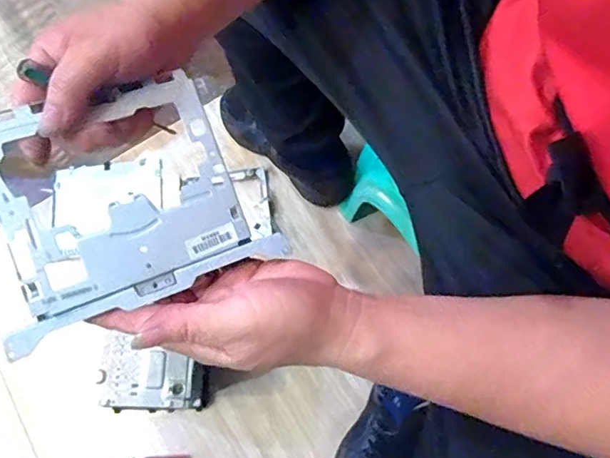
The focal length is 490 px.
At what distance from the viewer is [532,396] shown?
283 millimetres

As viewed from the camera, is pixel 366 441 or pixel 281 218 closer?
pixel 366 441

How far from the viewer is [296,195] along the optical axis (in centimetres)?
79.0

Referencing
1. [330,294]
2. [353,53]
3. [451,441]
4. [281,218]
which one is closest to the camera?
[330,294]

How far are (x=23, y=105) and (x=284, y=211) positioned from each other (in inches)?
20.15

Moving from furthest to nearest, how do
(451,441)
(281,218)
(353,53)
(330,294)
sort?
1. (281,218)
2. (353,53)
3. (451,441)
4. (330,294)

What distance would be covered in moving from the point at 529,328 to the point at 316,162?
1.473ft

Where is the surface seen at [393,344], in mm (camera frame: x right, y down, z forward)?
(49, 65, 286)

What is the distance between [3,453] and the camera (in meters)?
0.689

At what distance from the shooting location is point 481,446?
0.342 metres

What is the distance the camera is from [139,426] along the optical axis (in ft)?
2.305

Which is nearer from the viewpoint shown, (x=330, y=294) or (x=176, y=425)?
(x=330, y=294)

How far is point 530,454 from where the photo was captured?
32.3cm

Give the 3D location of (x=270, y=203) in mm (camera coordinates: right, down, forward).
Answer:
(-56, -41, 779)

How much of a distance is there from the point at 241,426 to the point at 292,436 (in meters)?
0.073

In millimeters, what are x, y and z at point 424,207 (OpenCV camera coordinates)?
(97, -18, 406)

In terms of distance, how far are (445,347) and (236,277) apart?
0.137 meters

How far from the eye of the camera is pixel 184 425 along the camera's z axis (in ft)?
2.288

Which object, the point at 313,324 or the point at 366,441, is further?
the point at 366,441

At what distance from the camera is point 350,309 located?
0.293m

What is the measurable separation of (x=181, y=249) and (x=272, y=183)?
0.490 meters

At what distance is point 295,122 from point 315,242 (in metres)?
0.211

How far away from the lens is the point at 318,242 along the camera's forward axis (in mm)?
769
